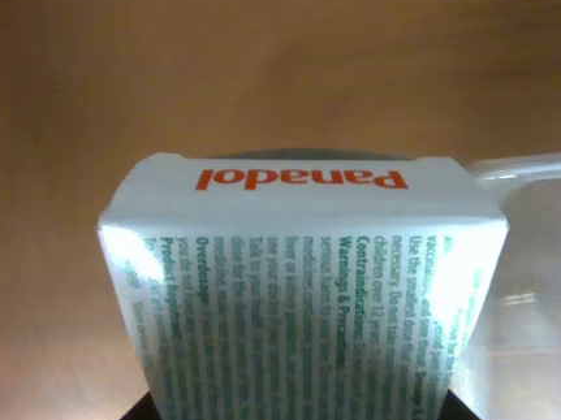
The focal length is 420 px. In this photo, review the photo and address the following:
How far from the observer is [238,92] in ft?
0.842

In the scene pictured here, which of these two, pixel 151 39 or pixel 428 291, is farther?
pixel 151 39

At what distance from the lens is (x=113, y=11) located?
257 mm

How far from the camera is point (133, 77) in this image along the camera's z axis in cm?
26.1

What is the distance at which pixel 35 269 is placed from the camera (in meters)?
0.277

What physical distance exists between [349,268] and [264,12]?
235 mm

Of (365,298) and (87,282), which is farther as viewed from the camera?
(87,282)

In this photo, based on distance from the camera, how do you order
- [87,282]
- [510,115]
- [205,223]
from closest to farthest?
[205,223] → [510,115] → [87,282]

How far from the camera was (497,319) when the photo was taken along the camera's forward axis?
0.844 feet

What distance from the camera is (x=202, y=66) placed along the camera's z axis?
0.257m

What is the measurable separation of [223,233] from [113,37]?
0.251 metres

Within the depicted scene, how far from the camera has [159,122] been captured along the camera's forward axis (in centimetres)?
26.2

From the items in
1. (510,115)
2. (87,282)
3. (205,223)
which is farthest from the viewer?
(87,282)

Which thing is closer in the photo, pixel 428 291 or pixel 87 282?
pixel 428 291

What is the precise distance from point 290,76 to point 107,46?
0.112m

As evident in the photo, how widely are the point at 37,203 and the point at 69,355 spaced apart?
101 millimetres

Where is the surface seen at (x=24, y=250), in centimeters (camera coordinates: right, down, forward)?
(-16.3, 2.6, 27.6)

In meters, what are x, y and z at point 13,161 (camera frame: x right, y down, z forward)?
(-0.166, -0.030, 0.271)

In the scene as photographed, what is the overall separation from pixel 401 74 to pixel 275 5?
3.34 inches

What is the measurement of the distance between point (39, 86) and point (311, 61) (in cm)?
16.6

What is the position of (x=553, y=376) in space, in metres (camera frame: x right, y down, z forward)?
(0.176, 0.107, 0.258)

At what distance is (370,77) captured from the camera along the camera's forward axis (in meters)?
0.250

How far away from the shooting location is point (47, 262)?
0.905 feet
